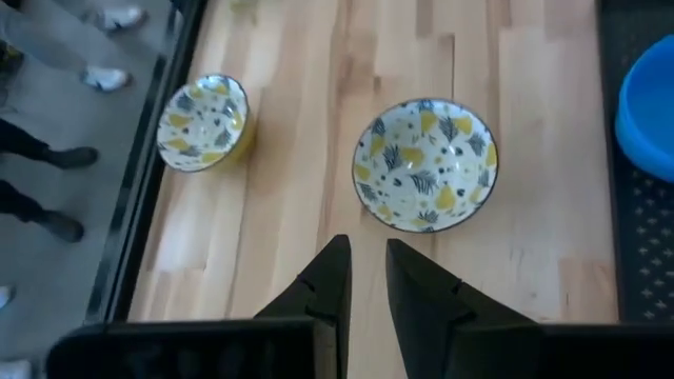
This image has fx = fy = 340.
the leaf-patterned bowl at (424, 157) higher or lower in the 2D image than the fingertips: higher
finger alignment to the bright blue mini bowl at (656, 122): 0.25 m right, then 0.01 m up
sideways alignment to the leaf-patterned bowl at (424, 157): 0.07 m right
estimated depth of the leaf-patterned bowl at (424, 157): 0.33 m
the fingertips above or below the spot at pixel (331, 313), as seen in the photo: above
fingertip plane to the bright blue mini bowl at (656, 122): 0.19 m
